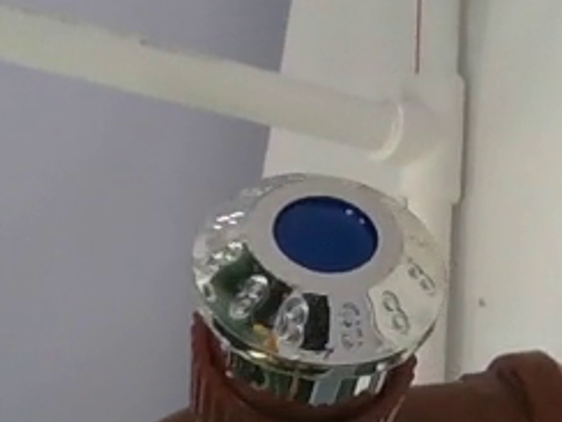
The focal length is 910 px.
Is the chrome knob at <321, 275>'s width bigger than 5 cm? No
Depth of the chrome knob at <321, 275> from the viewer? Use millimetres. Maybe 130 mm.
